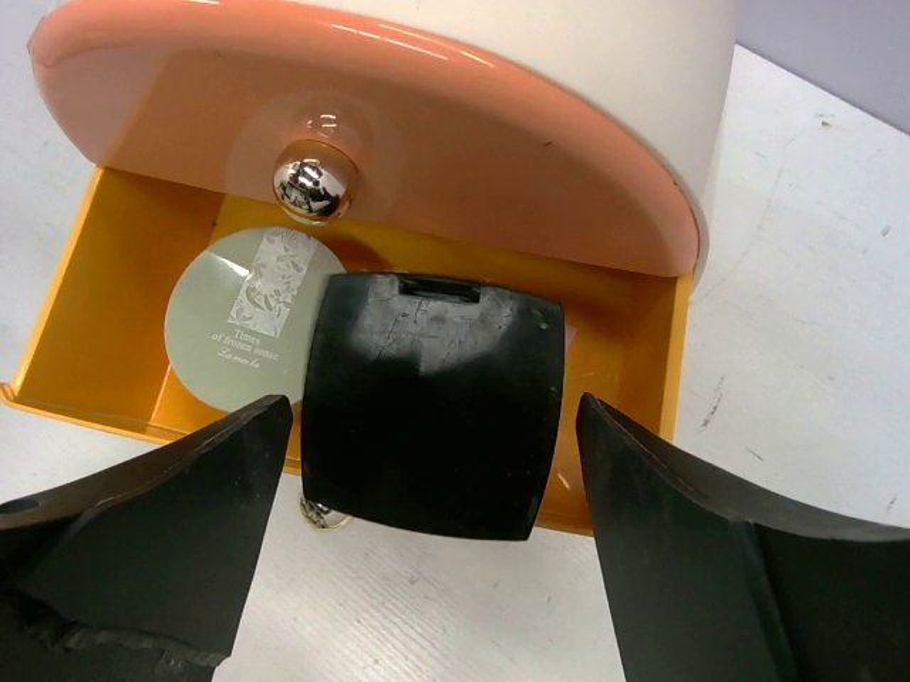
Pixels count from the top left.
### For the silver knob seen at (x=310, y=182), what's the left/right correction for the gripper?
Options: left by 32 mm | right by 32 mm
left by 32 mm

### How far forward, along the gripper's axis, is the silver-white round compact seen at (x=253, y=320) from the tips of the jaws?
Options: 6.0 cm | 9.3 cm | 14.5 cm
6.0 cm

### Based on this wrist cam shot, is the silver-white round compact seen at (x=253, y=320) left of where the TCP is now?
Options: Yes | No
Yes

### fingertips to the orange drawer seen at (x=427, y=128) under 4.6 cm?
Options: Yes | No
No

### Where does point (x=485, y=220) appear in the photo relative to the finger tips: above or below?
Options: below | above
above

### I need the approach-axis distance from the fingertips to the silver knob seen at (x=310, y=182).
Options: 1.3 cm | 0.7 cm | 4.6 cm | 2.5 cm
4.6 cm

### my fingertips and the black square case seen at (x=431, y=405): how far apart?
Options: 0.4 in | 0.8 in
0.4 in

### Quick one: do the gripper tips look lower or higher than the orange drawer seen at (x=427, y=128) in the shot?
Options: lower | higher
lower

